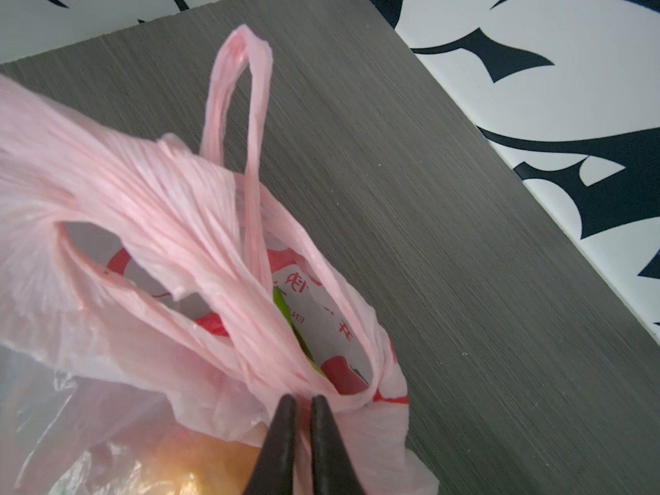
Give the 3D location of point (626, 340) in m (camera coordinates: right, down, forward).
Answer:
(0.331, 0.098, 0.334)

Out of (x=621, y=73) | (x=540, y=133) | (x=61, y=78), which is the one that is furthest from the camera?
(x=540, y=133)

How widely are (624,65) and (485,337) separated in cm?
29.4

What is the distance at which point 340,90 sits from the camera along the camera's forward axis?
0.342 metres

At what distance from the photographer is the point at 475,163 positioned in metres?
0.362

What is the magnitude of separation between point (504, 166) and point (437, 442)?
31.4 centimetres

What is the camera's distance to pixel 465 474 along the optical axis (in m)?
0.239

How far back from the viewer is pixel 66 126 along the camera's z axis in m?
0.068

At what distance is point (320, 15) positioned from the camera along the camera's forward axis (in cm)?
37.6

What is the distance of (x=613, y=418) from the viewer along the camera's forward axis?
11.62 inches

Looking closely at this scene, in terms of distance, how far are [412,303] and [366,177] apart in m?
0.134

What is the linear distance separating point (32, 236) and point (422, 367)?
27.1 centimetres

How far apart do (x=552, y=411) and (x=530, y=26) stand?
38.5 cm

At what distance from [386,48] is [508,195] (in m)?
0.244

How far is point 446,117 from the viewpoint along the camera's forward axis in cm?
37.4

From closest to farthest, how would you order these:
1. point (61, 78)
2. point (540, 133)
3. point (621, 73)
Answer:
point (61, 78)
point (621, 73)
point (540, 133)

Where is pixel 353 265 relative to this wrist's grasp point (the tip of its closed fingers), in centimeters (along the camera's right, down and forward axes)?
(2.8, -3.4, 17.7)

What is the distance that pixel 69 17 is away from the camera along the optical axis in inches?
11.18

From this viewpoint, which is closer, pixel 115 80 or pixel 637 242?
pixel 115 80

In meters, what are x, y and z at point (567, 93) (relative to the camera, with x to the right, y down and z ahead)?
(0.273, -0.166, 0.342)

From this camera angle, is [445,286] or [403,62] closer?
[445,286]

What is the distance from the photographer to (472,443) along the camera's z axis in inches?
9.82

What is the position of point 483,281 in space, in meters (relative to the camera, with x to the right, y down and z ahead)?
(0.162, 0.034, 0.307)

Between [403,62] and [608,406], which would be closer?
[608,406]

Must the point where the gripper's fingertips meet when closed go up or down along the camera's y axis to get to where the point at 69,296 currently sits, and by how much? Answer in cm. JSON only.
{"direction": "up", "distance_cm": 3.7}

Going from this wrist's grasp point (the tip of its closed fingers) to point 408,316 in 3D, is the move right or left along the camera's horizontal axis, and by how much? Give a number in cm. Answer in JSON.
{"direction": "right", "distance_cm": 8.0}

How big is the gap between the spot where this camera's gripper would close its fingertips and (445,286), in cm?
23.3
